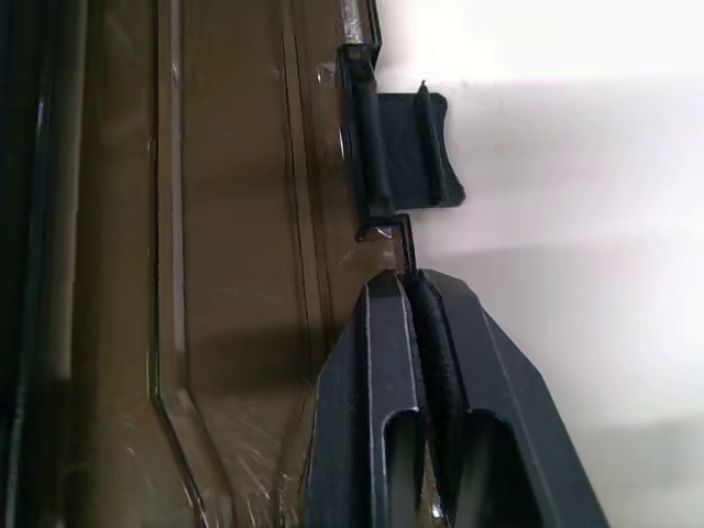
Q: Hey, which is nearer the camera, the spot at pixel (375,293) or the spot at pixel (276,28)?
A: The spot at pixel (375,293).
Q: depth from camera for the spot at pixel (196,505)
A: Roughly 8.9 cm.
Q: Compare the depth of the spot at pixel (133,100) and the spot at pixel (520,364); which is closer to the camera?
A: The spot at pixel (520,364).
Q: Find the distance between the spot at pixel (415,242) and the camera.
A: Roughly 11.8 cm.
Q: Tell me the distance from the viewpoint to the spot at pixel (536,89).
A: Roughly 12.8 cm.
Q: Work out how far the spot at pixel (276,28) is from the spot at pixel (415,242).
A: Roughly 7.1 cm.
